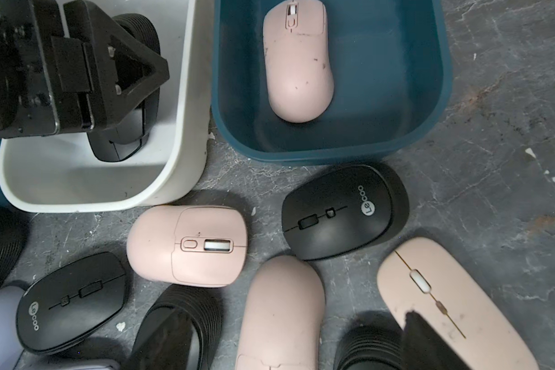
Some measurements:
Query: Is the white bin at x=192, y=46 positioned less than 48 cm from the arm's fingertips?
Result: Yes.
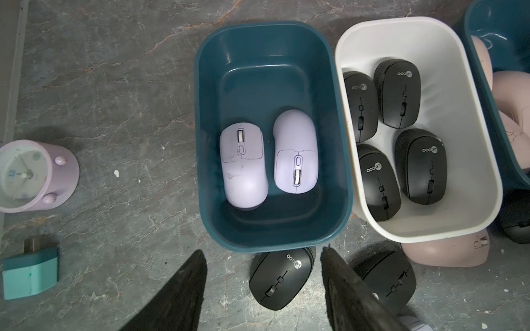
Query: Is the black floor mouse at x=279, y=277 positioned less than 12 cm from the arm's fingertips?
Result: No.
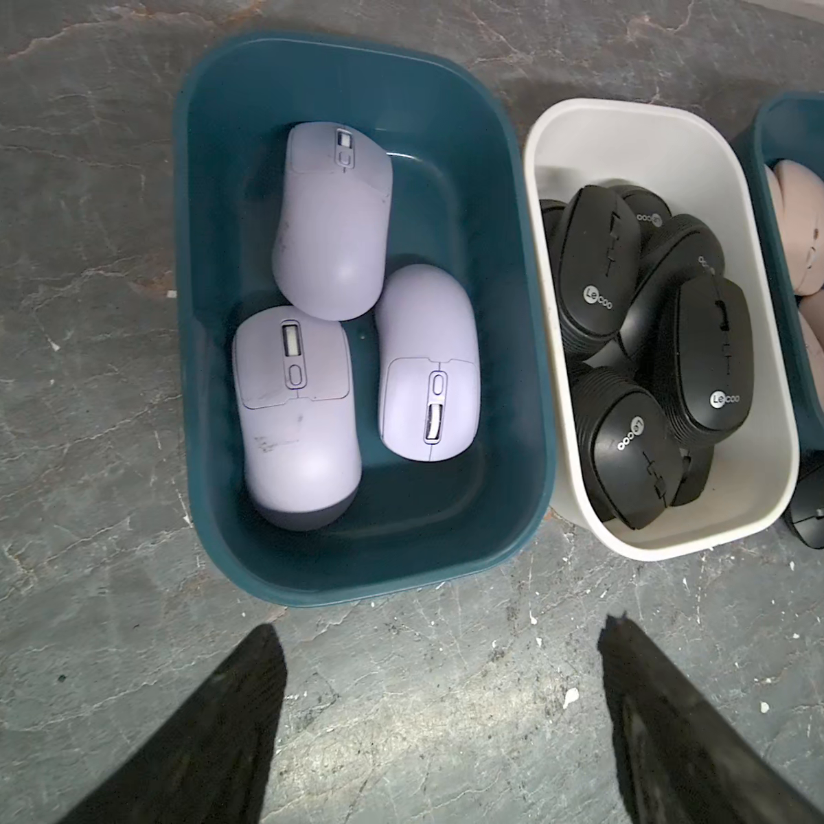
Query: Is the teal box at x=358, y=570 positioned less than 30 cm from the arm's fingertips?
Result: Yes.
